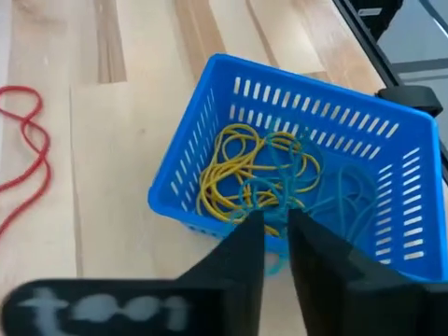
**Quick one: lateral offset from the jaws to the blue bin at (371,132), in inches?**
For the blue bin at (371,132): 2.9 inches to the right.

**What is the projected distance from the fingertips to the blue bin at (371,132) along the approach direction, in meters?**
0.115 meters ahead.

